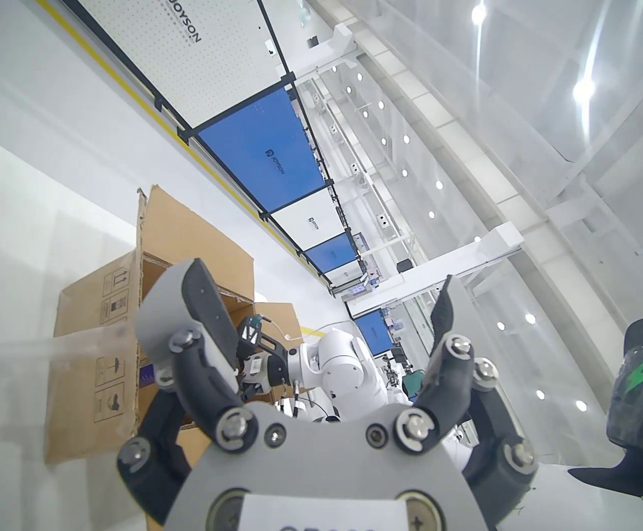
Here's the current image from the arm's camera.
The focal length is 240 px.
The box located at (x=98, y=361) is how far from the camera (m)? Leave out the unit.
0.270

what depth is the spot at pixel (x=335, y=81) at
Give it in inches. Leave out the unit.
306.8

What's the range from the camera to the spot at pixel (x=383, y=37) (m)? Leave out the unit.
6.247

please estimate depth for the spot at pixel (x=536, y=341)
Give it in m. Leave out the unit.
5.121

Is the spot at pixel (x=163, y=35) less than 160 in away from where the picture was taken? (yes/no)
Yes.

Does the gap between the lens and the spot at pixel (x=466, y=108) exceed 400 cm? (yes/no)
Yes.

